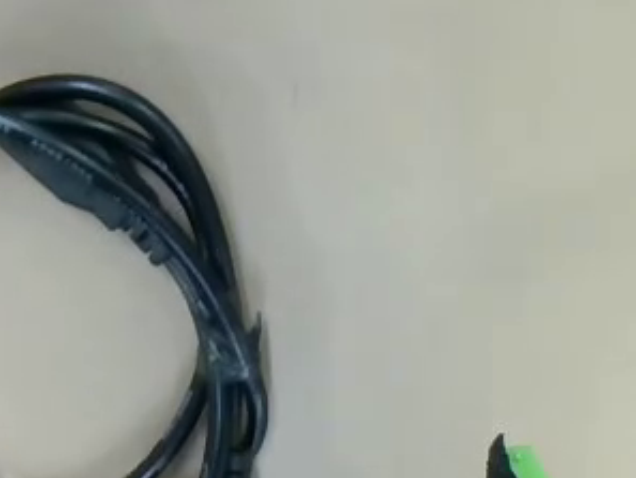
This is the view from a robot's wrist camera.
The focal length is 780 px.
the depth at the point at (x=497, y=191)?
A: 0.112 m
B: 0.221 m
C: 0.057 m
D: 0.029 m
B: 0.221 m
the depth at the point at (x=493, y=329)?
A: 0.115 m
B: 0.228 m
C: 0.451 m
B: 0.228 m
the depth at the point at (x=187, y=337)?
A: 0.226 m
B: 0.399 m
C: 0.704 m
A: 0.226 m
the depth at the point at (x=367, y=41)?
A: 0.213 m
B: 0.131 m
A: 0.213 m
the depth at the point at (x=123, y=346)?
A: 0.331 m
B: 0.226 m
B: 0.226 m
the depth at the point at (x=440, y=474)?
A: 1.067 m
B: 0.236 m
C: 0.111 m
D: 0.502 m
B: 0.236 m
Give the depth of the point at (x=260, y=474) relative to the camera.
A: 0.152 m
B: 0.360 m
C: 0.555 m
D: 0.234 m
D: 0.234 m
